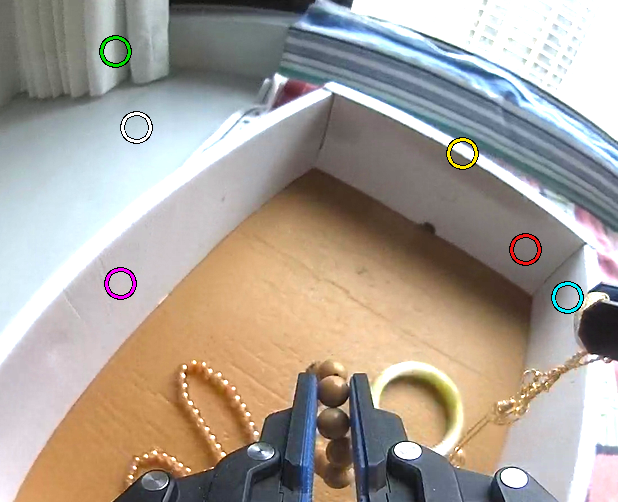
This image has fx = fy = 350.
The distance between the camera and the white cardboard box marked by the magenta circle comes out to 19.8 cm.
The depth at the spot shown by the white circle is 42.8 cm.
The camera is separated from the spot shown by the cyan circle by 24.8 cm.
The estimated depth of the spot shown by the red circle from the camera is 30.3 cm.
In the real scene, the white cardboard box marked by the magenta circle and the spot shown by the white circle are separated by 32.8 cm, point to point.
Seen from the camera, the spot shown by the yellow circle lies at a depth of 28.9 cm.
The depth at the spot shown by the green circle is 45.7 cm.
